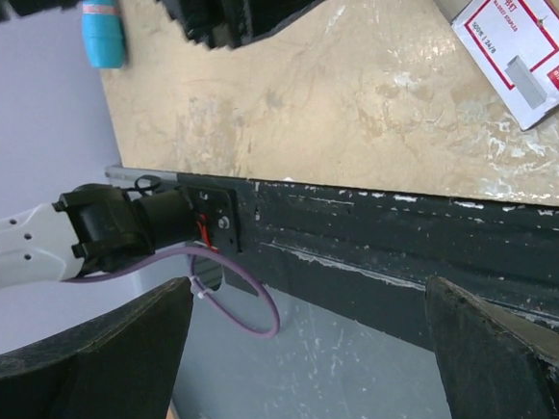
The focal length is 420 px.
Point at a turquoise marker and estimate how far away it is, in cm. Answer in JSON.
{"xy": [102, 31], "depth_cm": 49.9}
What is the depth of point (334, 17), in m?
0.285
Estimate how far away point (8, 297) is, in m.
0.640
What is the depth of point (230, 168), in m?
0.434
